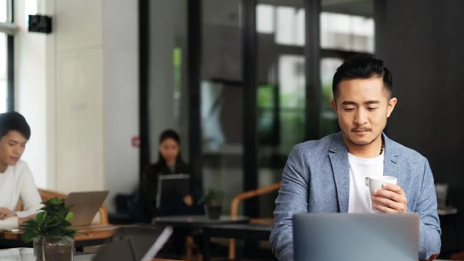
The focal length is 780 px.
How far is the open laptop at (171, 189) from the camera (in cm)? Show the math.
Endpoints: (159, 175), (159, 208)
Physical span ~ 25.0 cm
Span in pixels = 208 - 175 = 33 px
Depth = focal length * physical span / span in pixels = 780 * 25.0 / 33 = 590.9 cm
